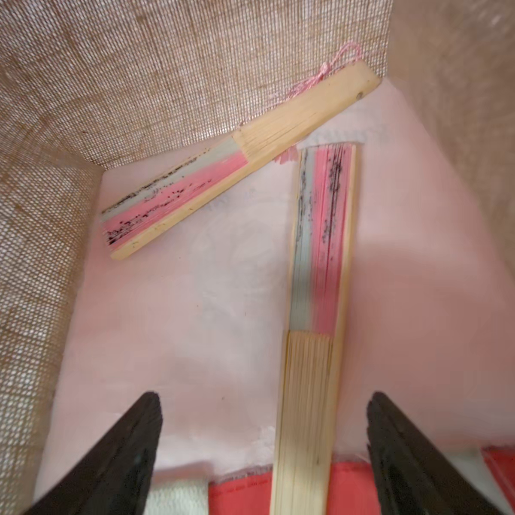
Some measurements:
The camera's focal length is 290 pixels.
the pink fan located at [319, 275] observed depth (mm) ... 157
the pink fan located at [319, 275] L-R distance from jaws (mm; use signs: + is right) ... +30
in-hand camera vertical offset from the gripper's centerline to the pink fan located at [319, 275] (mm; count up as positive) ... +5
